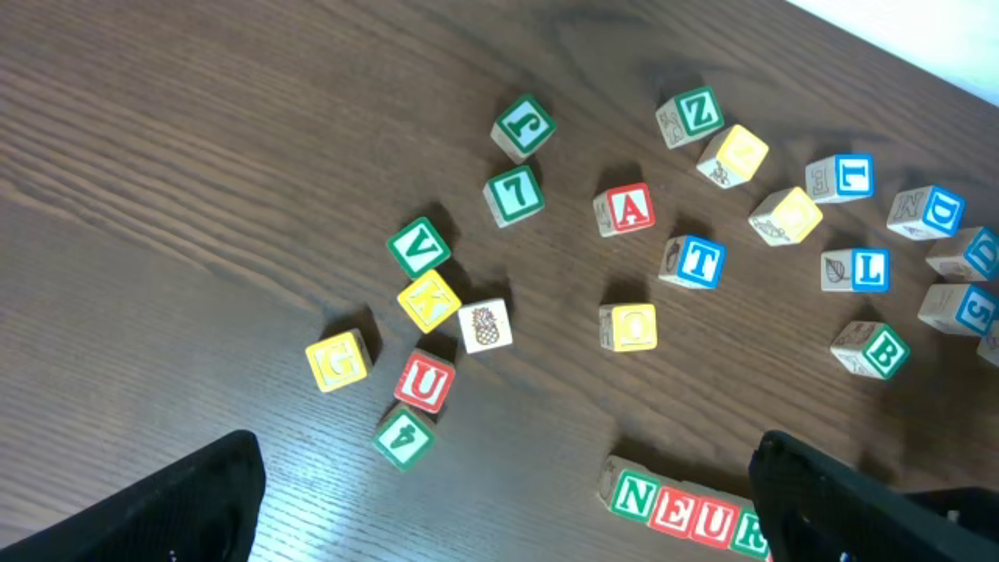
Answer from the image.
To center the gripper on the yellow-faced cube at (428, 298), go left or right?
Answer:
left
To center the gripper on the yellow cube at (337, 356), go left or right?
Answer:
left
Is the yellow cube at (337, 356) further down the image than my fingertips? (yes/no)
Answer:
no
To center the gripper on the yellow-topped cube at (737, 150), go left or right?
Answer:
right
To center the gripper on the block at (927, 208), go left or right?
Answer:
right
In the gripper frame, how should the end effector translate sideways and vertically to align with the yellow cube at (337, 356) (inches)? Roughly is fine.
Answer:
left by 4, down by 4
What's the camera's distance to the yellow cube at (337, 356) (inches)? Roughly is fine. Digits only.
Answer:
12
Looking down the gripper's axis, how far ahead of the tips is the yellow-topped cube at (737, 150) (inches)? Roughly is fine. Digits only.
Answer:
11
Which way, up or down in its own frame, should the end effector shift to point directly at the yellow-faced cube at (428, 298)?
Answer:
down
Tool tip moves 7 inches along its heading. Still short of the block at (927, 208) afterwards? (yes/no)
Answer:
yes
